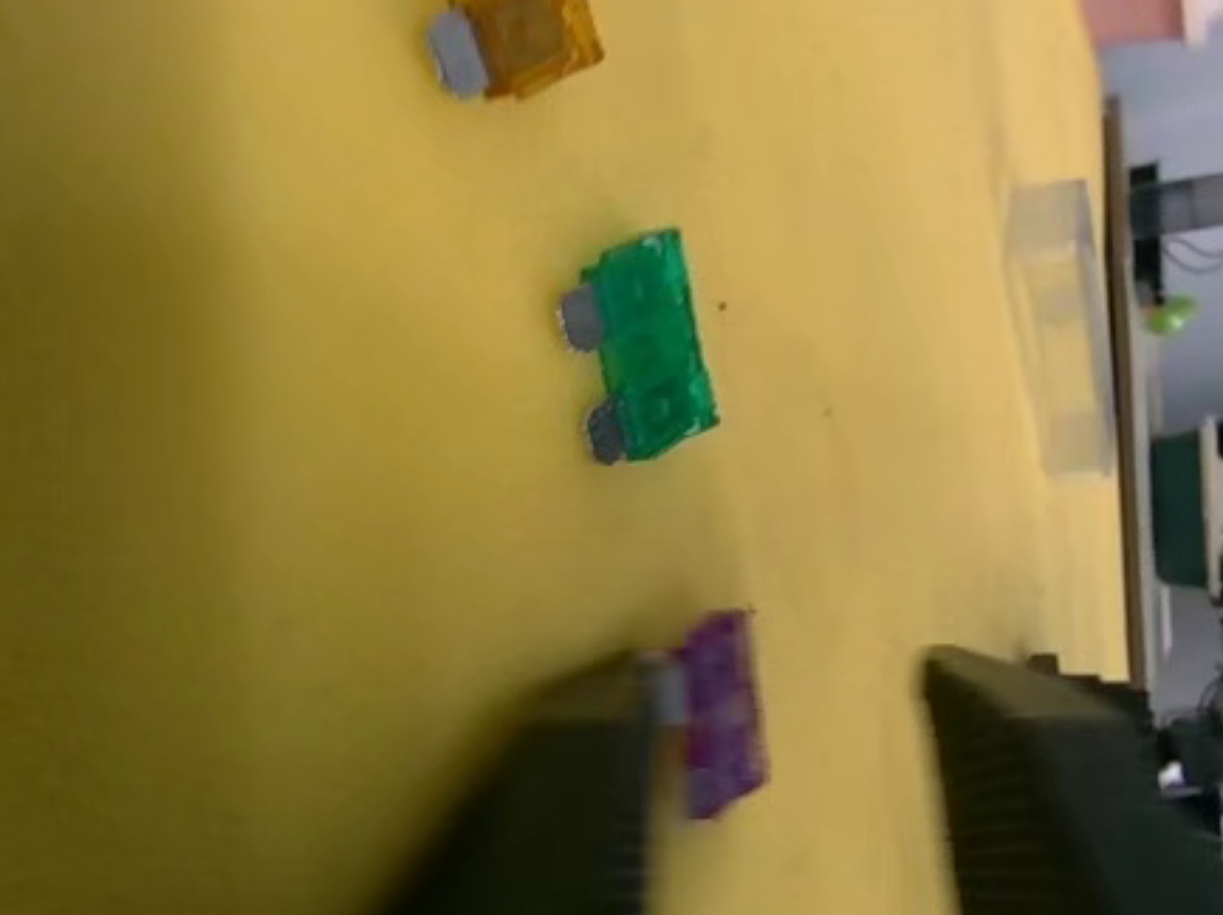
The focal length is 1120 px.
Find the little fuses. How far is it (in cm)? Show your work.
Position in the image: (648, 345)
Opposite edges: (612, 246), (659, 455)
Span in the image = √((659 - 612)² + (455 - 246)²) = 214 px
Actual span ≈ 1.9 cm
Depth = focal length × actual span / span in the image = 1120 × 1.9 / 214 = 9.9 cm
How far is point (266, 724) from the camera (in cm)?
6.3
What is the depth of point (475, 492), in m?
0.081
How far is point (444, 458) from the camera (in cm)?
7.8
